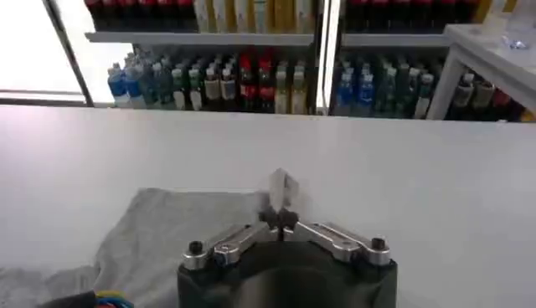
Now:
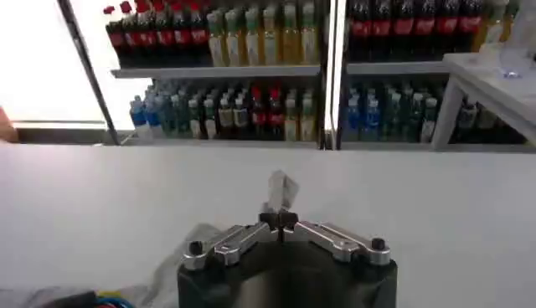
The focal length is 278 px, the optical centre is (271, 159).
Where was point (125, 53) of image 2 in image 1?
[100, 13]
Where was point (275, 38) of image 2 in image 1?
[267, 3]
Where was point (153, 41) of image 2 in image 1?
[132, 1]
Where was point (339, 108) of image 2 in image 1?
[332, 82]
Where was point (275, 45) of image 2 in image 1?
[267, 10]
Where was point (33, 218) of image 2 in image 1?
out of view
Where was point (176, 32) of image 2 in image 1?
out of view
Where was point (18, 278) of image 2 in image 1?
out of view
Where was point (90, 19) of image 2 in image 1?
out of view
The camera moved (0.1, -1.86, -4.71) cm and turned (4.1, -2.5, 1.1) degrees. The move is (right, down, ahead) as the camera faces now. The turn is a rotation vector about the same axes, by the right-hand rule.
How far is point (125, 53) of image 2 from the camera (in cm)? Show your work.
Match in image 1: (100, 13)
Lens distortion: small
Corrected for the turn = (100, 13) rotated by (-4.1, 2.5, -1.1) degrees = (119, 44)
Shift in y = 44 - 53 = -9 px, too small to triangulate
Depth by eye ≈ 115.7 cm
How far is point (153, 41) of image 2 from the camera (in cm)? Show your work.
Match in image 1: (132, 1)
Lens distortion: small
Corrected for the turn = (132, 1) rotated by (-4.1, 2.5, -1.1) degrees = (149, 32)
Shift in y = 32 - 41 = -9 px, too small to triangulate
Depth by eye ≈ 110.1 cm
